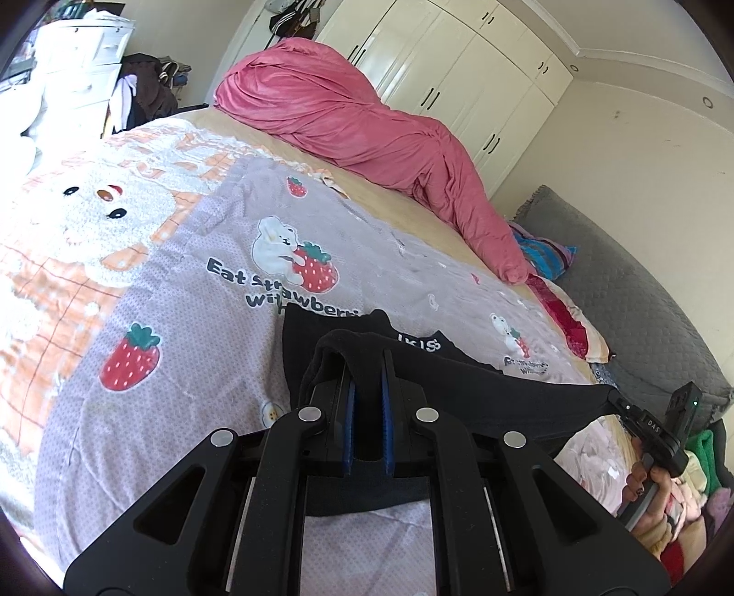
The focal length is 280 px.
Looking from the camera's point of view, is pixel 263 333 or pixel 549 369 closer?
pixel 263 333

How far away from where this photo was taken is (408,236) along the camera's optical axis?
0.807 m

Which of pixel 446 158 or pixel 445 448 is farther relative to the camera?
pixel 446 158

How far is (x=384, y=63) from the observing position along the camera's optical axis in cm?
189.8

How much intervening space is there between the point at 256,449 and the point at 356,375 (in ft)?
0.148

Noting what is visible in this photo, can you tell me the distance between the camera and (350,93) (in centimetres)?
101.6

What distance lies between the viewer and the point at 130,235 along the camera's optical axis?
268 mm

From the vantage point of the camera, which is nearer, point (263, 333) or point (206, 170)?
point (263, 333)

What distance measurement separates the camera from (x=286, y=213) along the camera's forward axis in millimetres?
505

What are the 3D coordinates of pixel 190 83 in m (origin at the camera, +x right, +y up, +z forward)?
(-1.751, 2.071, 1.803)

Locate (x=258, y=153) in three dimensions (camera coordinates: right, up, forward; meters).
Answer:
(-0.308, 0.397, 0.699)

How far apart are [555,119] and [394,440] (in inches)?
136.30

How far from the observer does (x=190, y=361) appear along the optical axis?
8.68 inches

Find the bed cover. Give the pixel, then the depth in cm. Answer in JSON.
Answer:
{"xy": [184, 321], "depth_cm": 24.3}

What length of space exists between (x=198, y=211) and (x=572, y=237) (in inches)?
82.90

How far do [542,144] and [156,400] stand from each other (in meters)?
3.369

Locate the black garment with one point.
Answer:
(482, 390)

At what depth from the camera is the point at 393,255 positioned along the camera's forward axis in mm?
626

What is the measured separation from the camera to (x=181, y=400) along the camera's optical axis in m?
0.188
